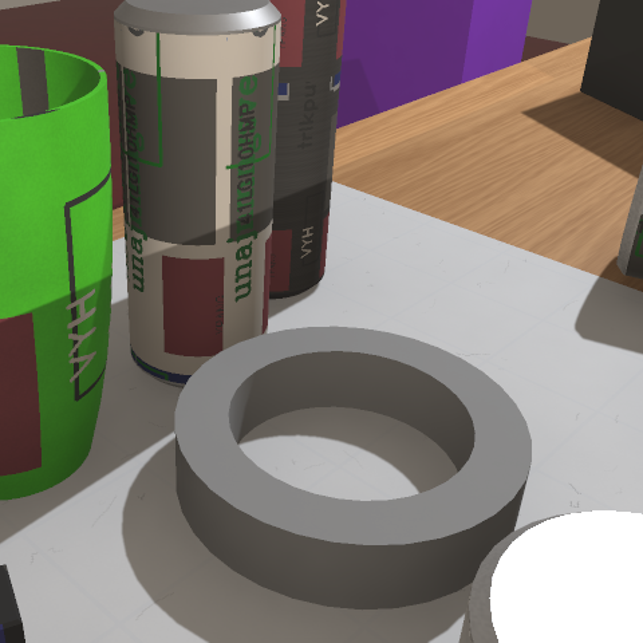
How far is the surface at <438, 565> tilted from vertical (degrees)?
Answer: Approximately 0 degrees.
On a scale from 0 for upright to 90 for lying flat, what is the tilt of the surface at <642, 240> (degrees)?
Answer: Approximately 10 degrees.
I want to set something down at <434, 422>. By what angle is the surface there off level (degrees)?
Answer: Approximately 90 degrees.
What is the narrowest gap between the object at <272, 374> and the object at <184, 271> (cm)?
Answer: Approximately 0.5 cm.
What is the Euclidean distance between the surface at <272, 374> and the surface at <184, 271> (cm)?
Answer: Approximately 4.7 cm.
